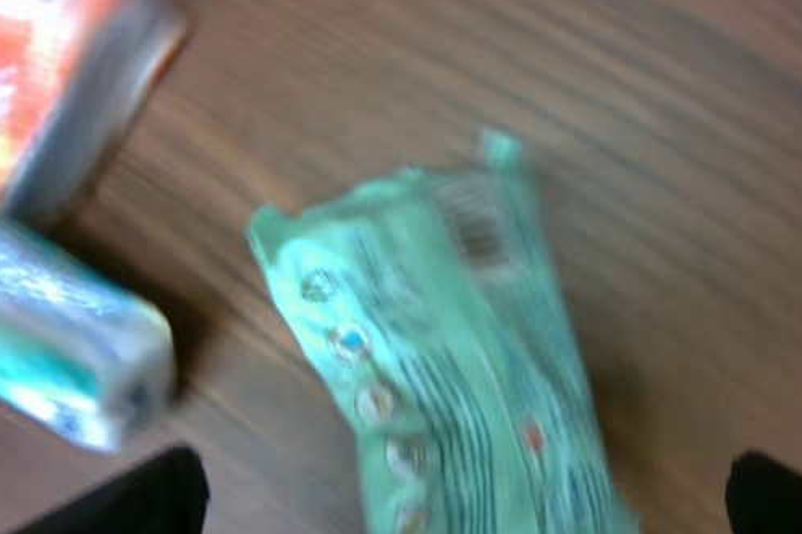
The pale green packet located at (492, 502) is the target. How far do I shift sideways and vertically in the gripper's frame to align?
right by 0.4 cm, down by 4.2 cm

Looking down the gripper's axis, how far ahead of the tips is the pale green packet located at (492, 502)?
3.3 cm

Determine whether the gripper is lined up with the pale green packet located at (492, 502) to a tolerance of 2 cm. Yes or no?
no

